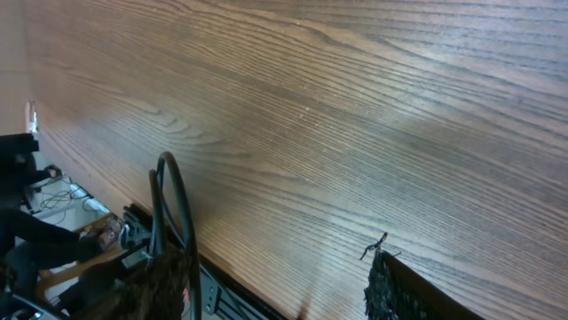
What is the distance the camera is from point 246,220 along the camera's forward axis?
397 millimetres

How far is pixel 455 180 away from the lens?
251 mm

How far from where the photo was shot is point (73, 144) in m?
0.629

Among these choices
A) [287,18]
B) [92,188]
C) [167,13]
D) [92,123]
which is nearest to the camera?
[287,18]

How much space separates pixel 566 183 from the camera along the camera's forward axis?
212 millimetres

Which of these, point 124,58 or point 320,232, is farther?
point 124,58

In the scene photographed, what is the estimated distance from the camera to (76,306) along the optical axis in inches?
13.40

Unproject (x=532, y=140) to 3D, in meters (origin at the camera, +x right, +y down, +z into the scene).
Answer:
(0.191, -0.014, 0.217)

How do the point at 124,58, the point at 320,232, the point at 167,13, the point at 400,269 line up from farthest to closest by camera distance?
1. the point at 124,58
2. the point at 167,13
3. the point at 320,232
4. the point at 400,269

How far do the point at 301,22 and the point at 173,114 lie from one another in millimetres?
238

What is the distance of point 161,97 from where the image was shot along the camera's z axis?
43.6 centimetres

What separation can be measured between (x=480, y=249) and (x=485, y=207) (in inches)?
1.56

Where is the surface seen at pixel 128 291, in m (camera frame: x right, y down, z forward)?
(-0.034, 0.029, 0.064)

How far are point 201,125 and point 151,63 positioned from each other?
0.131 m

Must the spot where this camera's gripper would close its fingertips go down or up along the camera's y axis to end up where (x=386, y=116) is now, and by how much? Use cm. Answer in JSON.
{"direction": "up", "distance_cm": 7.5}

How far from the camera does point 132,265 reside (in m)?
0.410

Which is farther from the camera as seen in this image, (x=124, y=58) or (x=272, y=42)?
(x=124, y=58)

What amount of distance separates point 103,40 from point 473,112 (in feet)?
1.802

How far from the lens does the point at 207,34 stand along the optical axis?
36.3cm

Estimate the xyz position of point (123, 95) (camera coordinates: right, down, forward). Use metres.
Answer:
(-0.268, -0.107, 0.487)

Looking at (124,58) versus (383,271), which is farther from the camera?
(124,58)

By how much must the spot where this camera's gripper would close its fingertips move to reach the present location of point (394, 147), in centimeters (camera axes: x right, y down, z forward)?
(10.7, -4.6, 17.7)

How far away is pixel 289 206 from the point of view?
35.3cm

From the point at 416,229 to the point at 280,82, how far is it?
20.7 cm

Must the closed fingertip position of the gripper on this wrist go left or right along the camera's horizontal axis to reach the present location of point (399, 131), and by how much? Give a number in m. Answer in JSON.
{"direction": "right", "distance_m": 0.110}

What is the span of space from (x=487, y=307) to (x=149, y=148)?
0.489 meters

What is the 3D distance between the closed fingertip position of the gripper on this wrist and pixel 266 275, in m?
0.332
